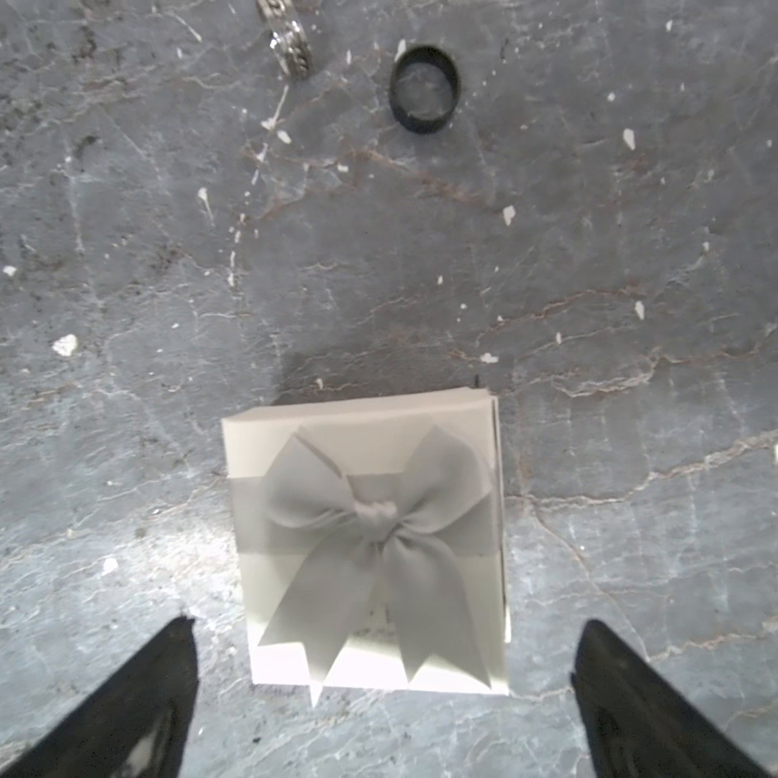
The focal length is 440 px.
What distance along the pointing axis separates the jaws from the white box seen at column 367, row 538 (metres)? 0.019m
